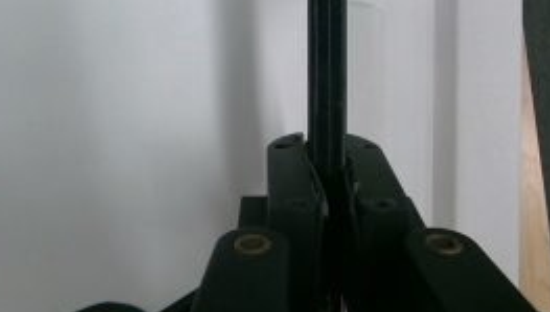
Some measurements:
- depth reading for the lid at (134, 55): 17.2 cm
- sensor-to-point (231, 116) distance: 18.4 cm
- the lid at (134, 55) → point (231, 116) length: 4.3 cm
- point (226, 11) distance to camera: 18.1 cm
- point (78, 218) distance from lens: 17.0 cm
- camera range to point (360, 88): 20.4 cm
